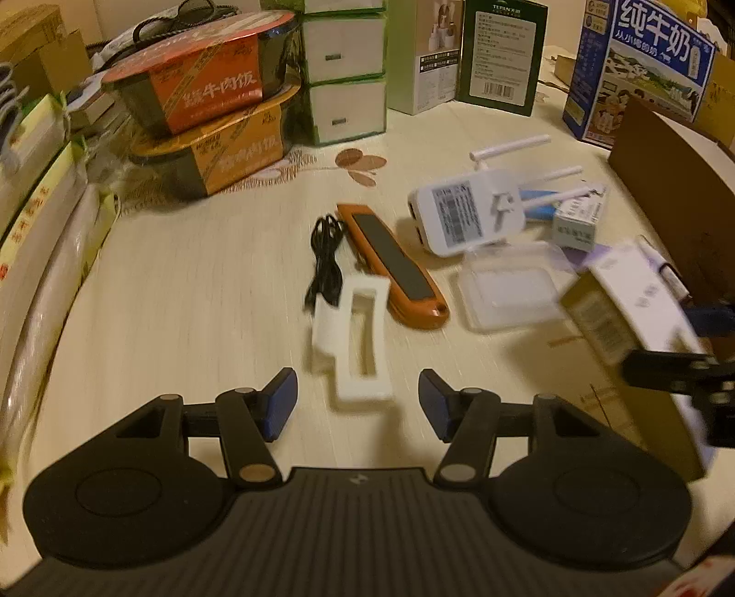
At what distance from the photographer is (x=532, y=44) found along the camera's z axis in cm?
36.9

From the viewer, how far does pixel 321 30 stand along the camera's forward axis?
281 millimetres

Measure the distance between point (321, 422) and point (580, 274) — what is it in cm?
16.9

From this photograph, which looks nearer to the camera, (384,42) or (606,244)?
(606,244)

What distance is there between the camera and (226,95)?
0.917 ft

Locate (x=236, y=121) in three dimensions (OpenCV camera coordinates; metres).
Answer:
(-0.119, -0.167, 0.294)

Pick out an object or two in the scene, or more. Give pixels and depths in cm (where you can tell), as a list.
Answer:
- clear plastic case [509, 285]
- orange utility knife [389, 267]: 24.6 cm
- black cable [326, 258]

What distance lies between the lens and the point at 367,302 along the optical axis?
0.222 m

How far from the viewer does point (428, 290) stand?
231 millimetres

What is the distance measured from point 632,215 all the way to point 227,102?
0.476 m

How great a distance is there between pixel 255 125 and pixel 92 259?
235 mm

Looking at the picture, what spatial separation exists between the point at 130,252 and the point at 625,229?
0.543 meters

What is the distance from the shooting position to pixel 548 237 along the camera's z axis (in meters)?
0.284

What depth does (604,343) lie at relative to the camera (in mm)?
141

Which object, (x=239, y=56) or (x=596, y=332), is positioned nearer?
(x=596, y=332)

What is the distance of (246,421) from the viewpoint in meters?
0.081

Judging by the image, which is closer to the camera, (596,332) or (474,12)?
(596,332)

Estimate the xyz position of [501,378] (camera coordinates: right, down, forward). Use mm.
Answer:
(94, 57, 206)
